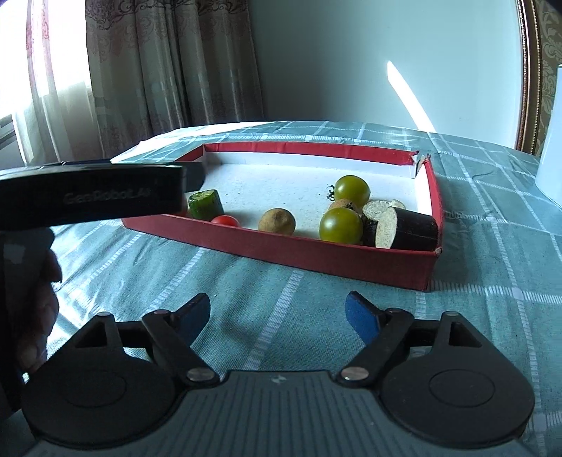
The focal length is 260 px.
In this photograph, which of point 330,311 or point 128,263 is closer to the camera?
point 330,311

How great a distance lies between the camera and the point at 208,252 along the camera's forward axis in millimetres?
221

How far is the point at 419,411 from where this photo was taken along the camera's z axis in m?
0.039

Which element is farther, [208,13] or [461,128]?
[208,13]

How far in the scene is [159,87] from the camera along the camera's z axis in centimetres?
80.0

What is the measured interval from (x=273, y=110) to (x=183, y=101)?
0.493 metres

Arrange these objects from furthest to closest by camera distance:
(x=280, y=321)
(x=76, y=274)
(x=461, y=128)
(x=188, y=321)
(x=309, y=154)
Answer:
(x=461, y=128), (x=309, y=154), (x=76, y=274), (x=280, y=321), (x=188, y=321)

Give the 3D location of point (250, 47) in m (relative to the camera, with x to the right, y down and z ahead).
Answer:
(-0.137, -0.945, 1.091)

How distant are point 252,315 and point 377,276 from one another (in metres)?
0.086

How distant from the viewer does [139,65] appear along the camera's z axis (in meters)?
0.739

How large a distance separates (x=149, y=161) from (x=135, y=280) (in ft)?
1.183

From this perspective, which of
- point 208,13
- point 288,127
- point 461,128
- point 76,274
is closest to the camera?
point 76,274

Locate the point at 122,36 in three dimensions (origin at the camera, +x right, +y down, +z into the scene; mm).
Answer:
(-584, -740, 644)

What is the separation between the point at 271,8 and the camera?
928mm

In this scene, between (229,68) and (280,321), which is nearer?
(280,321)

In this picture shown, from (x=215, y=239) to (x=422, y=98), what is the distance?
1007 mm

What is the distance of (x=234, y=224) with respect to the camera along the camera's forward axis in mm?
214

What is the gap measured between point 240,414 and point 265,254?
0.508ft

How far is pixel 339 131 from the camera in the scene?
0.503 meters

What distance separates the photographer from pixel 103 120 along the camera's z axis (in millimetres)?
718

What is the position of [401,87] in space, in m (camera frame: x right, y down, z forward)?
(0.488, -0.576, 0.839)

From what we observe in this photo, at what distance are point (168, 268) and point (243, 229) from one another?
3.10 inches

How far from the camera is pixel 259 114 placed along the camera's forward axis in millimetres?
1299
